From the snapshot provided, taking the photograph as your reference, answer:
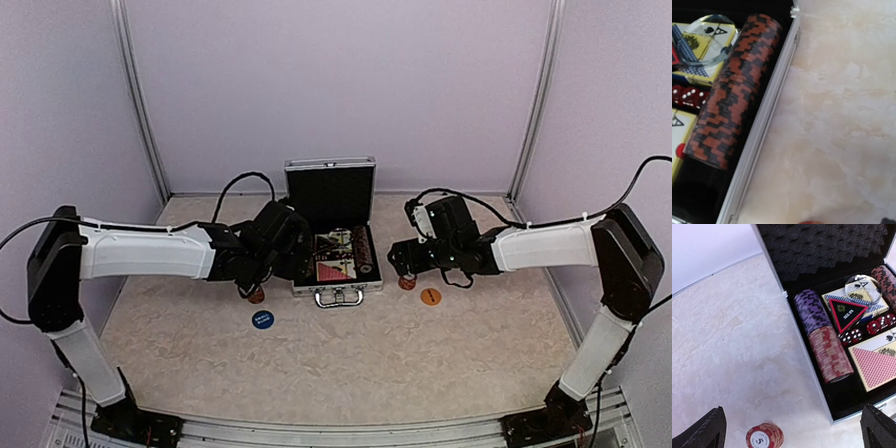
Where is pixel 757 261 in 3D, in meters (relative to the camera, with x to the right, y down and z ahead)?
(-0.069, -0.188, 0.383)

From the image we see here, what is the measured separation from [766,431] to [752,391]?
76mm

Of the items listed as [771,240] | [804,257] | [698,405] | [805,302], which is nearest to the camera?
[771,240]

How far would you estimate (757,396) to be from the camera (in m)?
0.238

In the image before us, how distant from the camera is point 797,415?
0.690ft

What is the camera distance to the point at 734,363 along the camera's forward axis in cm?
27.3

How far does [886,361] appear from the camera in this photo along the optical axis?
18.4 centimetres

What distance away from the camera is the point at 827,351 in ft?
0.638

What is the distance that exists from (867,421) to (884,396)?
0.356ft

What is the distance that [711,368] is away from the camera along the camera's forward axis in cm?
28.1

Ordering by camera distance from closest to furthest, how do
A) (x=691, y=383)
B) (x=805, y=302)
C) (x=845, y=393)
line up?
1. (x=845, y=393)
2. (x=805, y=302)
3. (x=691, y=383)

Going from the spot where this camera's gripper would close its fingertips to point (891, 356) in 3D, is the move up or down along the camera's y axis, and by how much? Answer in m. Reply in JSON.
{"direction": "up", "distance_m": 0.023}

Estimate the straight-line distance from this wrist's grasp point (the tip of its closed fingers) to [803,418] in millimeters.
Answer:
131

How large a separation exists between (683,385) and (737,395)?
0.135 meters

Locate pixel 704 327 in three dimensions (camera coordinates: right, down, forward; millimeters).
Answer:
(-174, -19, 332)

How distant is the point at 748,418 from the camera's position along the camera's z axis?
0.740ft

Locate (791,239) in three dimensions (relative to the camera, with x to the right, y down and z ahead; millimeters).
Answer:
(8, -115, 175)

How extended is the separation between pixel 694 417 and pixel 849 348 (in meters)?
0.287

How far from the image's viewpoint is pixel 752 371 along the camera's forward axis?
10.15 inches

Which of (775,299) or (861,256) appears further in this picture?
(775,299)

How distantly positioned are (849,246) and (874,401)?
0.216m

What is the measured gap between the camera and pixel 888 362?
0.599 feet

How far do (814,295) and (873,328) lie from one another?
0.100 meters

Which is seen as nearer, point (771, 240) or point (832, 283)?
point (771, 240)

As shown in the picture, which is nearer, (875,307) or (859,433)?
(859,433)

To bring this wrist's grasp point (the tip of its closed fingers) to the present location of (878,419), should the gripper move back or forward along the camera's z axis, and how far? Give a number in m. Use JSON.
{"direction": "back", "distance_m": 0.025}

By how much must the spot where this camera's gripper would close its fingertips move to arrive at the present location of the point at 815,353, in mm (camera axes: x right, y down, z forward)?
(35, -28, 115)
